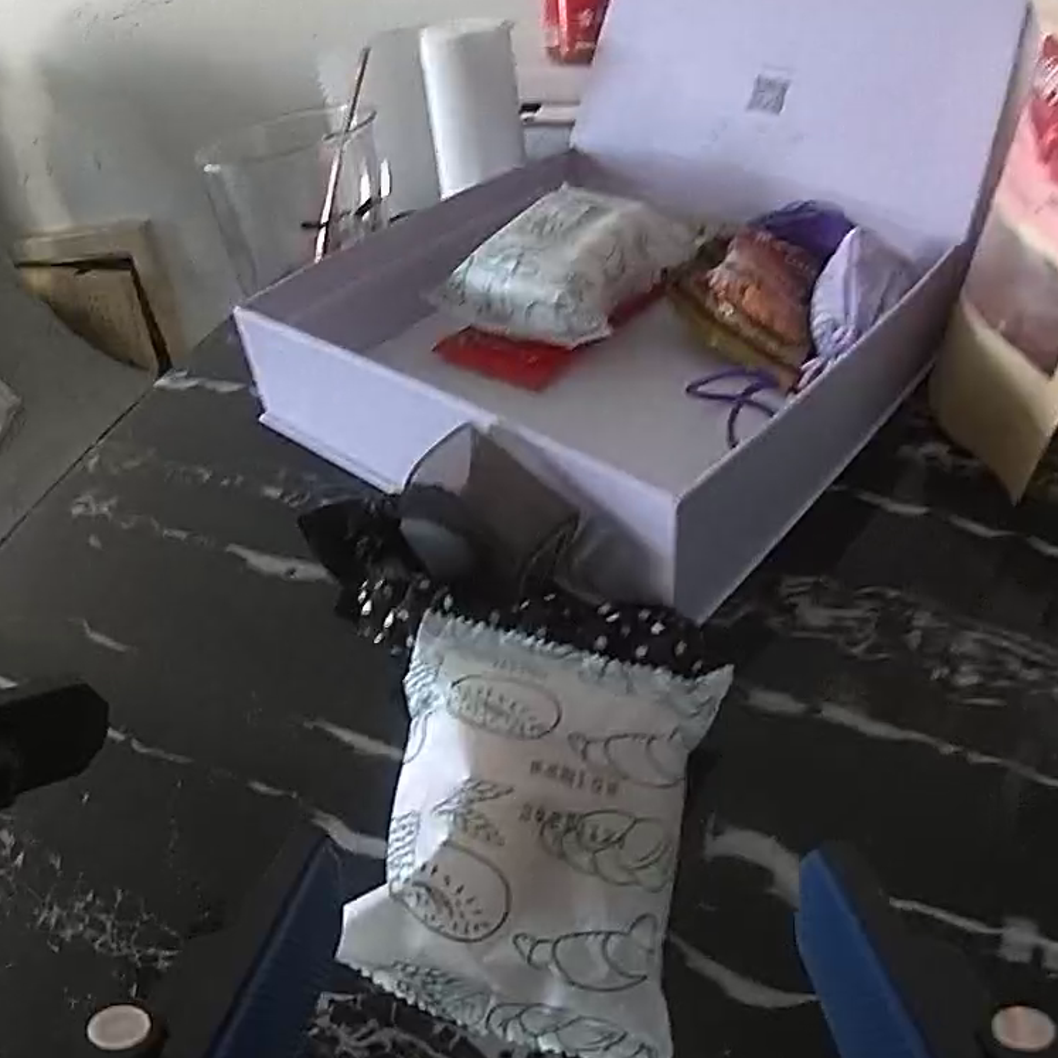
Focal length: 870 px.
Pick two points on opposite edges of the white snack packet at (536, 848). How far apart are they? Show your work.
Real span: about 6.7 cm
Edges: (392, 821), (673, 874)
Span in the image = sqrt((673 - 392)^2 + (874 - 821)^2) = 286 px
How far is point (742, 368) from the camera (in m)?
0.35
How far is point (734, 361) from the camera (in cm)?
36.0
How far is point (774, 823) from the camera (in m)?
0.22
